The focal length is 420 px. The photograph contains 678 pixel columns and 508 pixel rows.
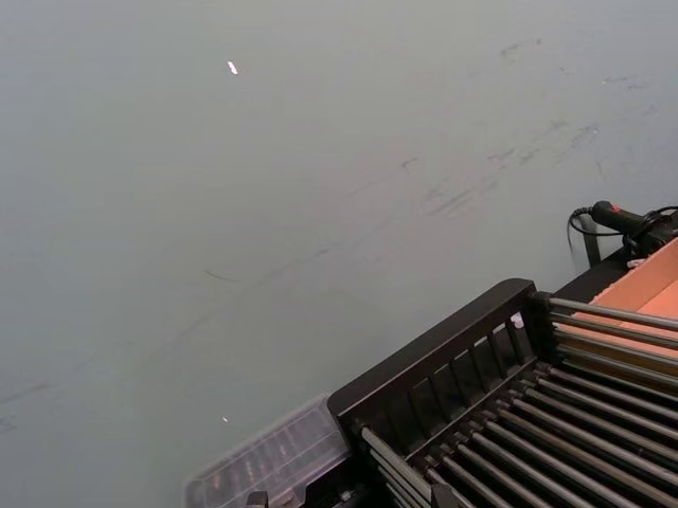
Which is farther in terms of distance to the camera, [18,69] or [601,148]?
[601,148]

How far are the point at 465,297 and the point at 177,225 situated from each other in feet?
1.210

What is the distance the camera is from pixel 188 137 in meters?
0.382

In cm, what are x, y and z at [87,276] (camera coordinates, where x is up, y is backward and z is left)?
(-2.2, -39.7, 24.3)

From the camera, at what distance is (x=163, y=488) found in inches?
18.77

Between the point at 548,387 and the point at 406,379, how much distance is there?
0.134 meters

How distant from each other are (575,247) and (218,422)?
21.42 inches

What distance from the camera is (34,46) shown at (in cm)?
32.5

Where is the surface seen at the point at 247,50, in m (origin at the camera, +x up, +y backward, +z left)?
(0.180, -0.368, 0.084)

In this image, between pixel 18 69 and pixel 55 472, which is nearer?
pixel 18 69

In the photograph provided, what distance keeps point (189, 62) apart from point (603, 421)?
448mm

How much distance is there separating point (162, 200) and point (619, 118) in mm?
608

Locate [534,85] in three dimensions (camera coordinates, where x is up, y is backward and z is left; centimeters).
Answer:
(20.7, -50.9, -23.4)

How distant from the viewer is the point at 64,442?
0.437 meters

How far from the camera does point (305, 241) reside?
0.456m

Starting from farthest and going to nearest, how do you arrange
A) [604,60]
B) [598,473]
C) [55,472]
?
[604,60] > [55,472] > [598,473]

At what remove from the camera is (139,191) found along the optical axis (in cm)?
38.6

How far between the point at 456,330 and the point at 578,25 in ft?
1.347

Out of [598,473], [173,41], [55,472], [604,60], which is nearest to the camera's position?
[598,473]

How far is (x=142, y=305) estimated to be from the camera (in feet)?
1.382

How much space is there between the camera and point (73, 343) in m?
0.413

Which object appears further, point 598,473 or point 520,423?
point 520,423

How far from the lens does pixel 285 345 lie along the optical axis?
0.484 meters
